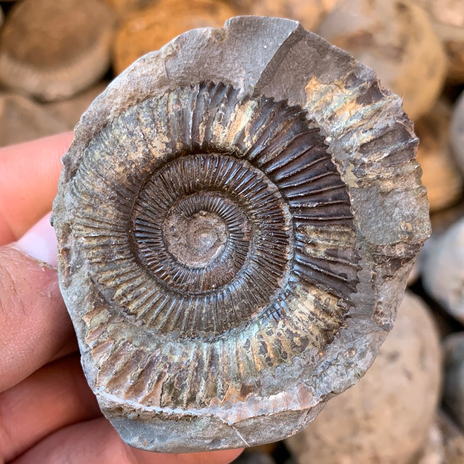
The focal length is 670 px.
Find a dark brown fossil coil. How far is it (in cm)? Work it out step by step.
Position in the image: (232, 241)
Opposite edges: (170, 450), (294, 24)
Size in the image = sqrt((294 - 170)**2 + (450 - 24)**2) = 444 px
True size ~ 7.2 cm
Depth = focal length * true size / size in the image = 670 * 7.2 / 444 = 10.9 cm
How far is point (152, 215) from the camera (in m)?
0.110
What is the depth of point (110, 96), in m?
0.111
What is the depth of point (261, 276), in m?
0.110
